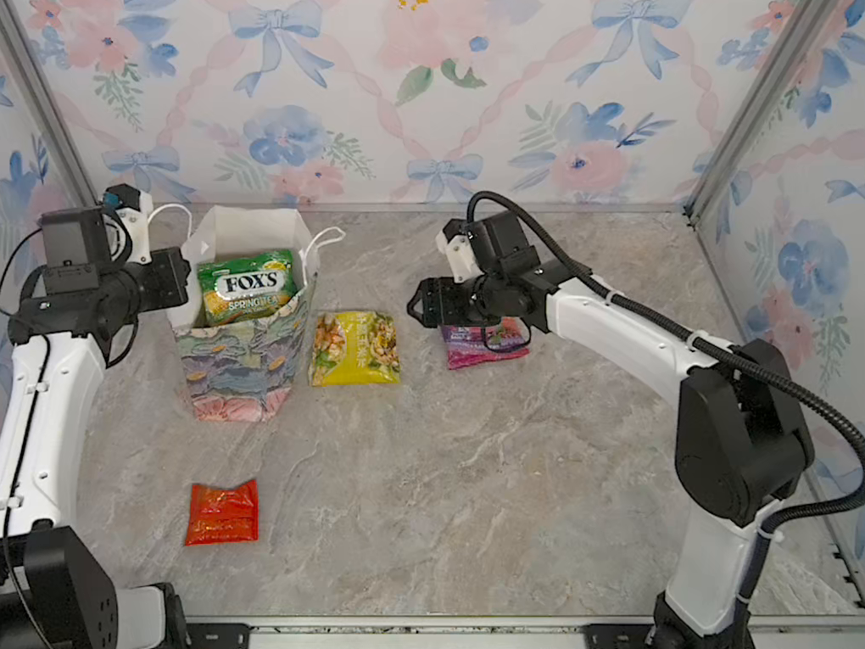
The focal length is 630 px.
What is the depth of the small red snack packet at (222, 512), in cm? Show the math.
Physical size ≈ 9.5 cm
Edge pixels: (187, 513), (258, 511)
Size in pixels = √((258 − 187)² + (513 − 511)²) = 71 px
Distance from the camera = focal length × physical size ÷ size in pixels = 630 × 9.5 ÷ 71 = 84.3 cm
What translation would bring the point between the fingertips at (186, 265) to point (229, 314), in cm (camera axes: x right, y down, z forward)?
4.9, 6.5, 2.7
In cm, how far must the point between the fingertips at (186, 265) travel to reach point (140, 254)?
10.7
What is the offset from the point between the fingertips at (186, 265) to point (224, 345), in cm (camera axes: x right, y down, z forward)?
5.4, 10.1, -2.6
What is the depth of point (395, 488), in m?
0.889
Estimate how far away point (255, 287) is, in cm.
86.9
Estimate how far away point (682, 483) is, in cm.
55.5
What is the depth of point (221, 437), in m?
0.935
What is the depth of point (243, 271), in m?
0.870
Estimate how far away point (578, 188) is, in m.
1.247
